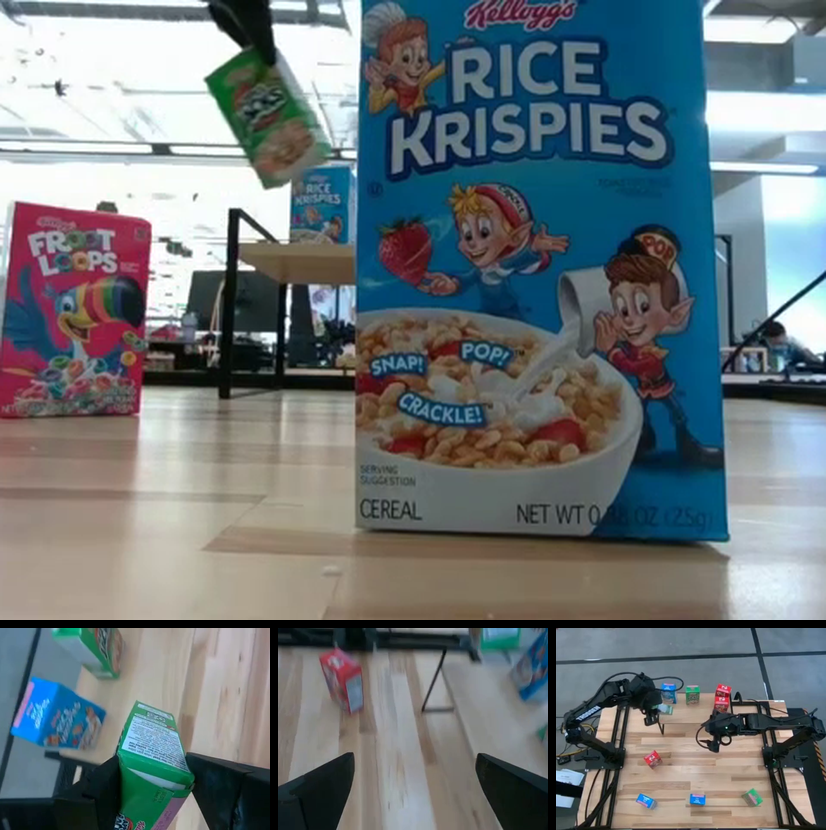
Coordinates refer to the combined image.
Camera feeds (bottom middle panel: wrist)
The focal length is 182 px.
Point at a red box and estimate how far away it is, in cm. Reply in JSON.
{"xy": [343, 680], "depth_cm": 33.0}
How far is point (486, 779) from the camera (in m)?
0.094
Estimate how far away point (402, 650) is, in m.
0.574
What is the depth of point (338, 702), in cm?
42.2
